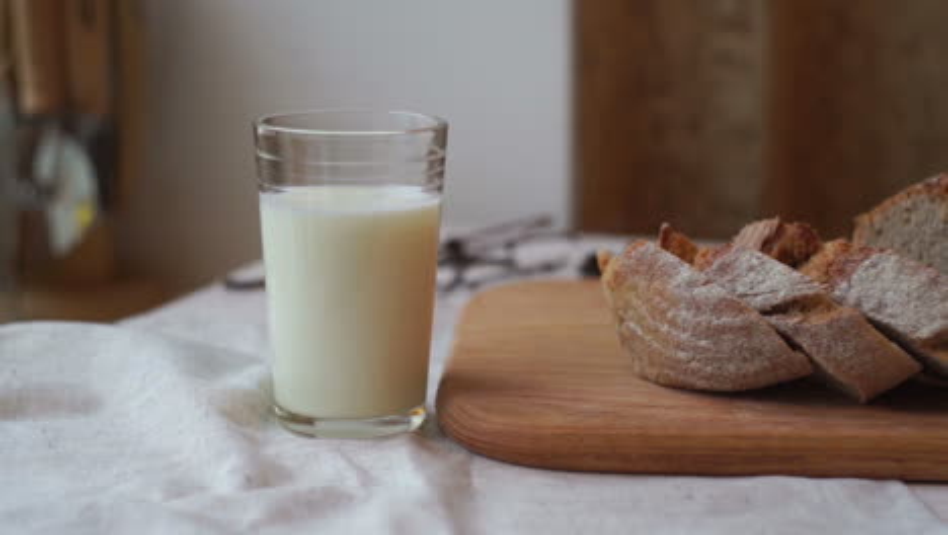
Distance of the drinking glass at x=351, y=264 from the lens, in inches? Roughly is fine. Around 27 inches
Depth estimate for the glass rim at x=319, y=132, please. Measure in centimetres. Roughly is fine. Around 68 centimetres
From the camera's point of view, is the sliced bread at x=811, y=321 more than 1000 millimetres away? No
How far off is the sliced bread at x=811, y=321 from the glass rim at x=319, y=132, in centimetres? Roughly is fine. Around 20 centimetres
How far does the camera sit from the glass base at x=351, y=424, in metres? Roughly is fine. Around 0.70 metres
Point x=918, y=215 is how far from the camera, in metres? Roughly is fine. Around 0.78 metres
